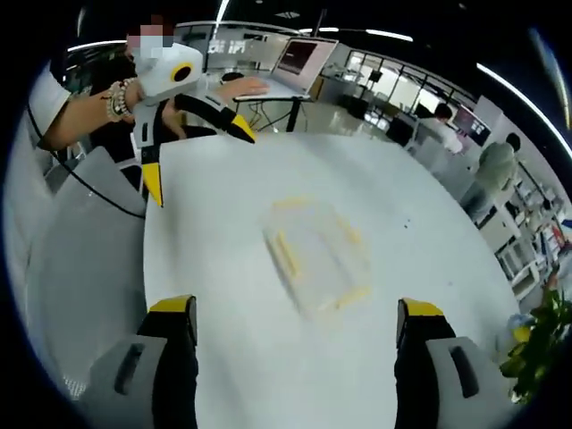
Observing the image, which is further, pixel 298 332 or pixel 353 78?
pixel 353 78

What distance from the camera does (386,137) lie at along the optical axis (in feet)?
11.986

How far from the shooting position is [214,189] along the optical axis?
38.0 centimetres

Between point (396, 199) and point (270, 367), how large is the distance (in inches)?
21.41

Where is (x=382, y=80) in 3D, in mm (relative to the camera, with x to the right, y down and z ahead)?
(2465, -3814, 3824)

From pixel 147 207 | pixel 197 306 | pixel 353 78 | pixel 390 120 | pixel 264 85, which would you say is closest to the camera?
pixel 197 306

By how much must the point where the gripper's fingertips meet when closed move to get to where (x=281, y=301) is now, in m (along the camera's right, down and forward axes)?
(-0.028, 0.068, 0.132)

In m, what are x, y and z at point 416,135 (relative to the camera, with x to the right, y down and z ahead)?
(1.434, -0.957, 1.708)

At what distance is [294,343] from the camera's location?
220 mm

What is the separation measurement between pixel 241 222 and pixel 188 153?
296 mm

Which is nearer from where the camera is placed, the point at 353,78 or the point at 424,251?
the point at 424,251

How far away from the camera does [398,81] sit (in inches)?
139.28

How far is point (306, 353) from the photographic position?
21.3 centimetres

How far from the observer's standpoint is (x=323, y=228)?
376mm

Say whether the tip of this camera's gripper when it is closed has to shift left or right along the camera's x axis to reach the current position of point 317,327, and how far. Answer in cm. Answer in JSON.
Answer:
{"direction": "right", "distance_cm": 2.4}

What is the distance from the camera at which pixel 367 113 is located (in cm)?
409.6

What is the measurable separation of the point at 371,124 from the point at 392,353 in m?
4.877

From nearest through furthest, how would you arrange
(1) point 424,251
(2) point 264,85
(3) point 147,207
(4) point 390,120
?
(3) point 147,207 → (1) point 424,251 → (2) point 264,85 → (4) point 390,120

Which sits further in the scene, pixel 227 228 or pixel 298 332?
pixel 227 228

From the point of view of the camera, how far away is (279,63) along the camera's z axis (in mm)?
644

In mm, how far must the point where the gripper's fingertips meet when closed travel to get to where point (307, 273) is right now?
178

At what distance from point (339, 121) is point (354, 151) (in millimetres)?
3254

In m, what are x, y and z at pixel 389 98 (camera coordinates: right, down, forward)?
(2.567, -3.195, 3.871)

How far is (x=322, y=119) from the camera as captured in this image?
10.606ft

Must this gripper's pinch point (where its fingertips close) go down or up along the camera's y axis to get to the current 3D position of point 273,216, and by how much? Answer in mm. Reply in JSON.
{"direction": "up", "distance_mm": 57}

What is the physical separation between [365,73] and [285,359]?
6.119m

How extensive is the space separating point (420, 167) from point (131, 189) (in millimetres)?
1169
